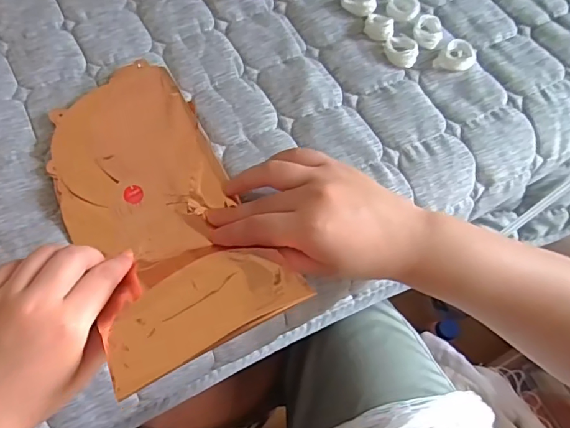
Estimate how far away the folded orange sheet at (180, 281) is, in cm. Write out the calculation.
Edge pixels: (79, 97), (217, 345)
Actual size ≈ 21.6 cm
Size in pixels = √((217 - 79)² + (345 - 97)²) = 284 px
Focal length ≈ 480 px
Depth = focal length · actual size / size in pixels = 480 · 21.6 / 284 = 36.5 cm
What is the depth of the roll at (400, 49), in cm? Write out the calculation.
Edge pixels: (382, 51), (419, 51)
Actual size ≈ 3.3 cm
Size in pixels = 419 - 382 = 37 px
Depth = focal length · actual size / size in pixels = 480 · 3.3 / 37 = 42.8 cm
